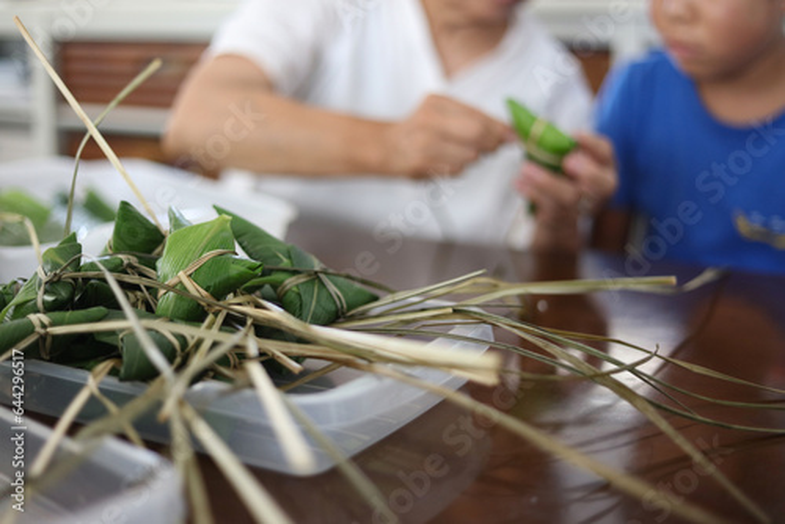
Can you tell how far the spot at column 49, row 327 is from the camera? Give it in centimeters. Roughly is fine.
75 cm.

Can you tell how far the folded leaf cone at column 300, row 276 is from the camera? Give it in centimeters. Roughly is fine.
79 cm.

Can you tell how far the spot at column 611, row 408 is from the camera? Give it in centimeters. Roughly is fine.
80 cm.

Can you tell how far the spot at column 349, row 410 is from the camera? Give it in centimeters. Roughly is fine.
73 cm.

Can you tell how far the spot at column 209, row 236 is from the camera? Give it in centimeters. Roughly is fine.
76 cm.

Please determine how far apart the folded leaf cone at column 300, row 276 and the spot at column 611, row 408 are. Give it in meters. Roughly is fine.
~0.22 m

